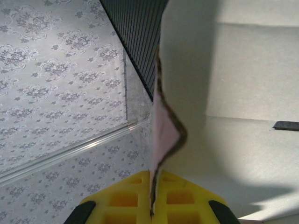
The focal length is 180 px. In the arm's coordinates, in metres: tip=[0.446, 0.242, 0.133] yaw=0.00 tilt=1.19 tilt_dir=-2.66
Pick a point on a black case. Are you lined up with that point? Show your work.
Black case: pixel (135, 28)
Where the gripper would land if lowered straight down: (257, 130)
Error right in the picture ≈ -0.121 m
Error up in the picture ≈ 0.018 m
Picture right, in the arm's axes = (cos(yaw), sin(yaw)) = (cos(0.00), sin(0.00)) = (1.000, 0.000)
Picture up, in the arm's axes = (-sin(yaw), cos(yaw)) = (0.000, 1.000)
Move = error right * picture right + error up * picture up = -0.121 * (1.000, 0.000) + 0.018 * (0.000, 1.000) = (-0.121, 0.018) m
Target = tip + move = (0.446, 0.242) + (-0.121, 0.018) = (0.325, 0.260) m
Distance to move = sqrt((-0.121)^2 + 0.018^2) = 0.122 m
Lined up (within 0.02 m)? 0.122 >= 0.02, so no
